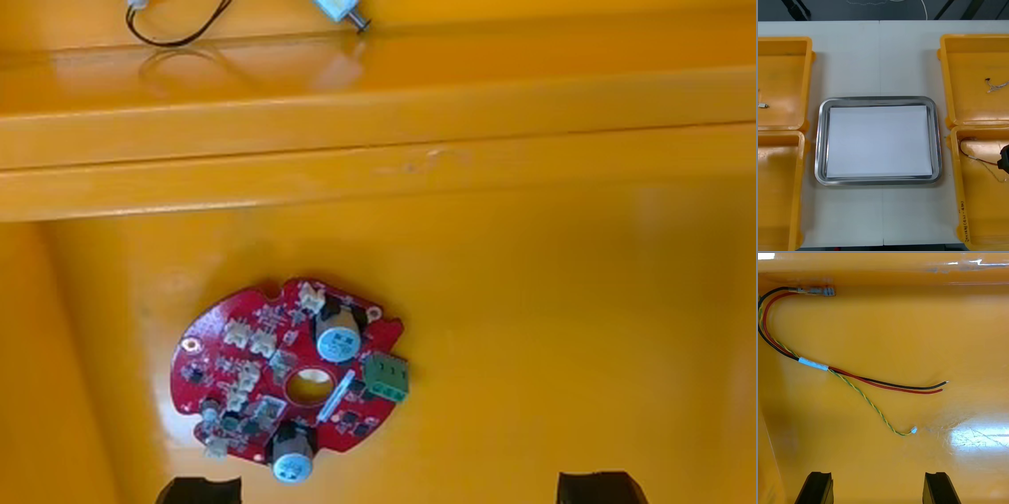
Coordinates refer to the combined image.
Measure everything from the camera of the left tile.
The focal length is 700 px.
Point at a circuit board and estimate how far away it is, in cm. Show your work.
Location: (289, 377)
Endpoints: (196, 439), (383, 307)
Apparent span = sqrt((383 - 196)^2 + (439 - 307)^2) = 229 px
True span ≈ 9.5 cm
Distance = focal length * true span / apparent span = 700 * 9.5 / 229 = 29.0 cm
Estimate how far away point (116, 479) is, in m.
0.30
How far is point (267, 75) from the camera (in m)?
0.20
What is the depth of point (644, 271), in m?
0.27
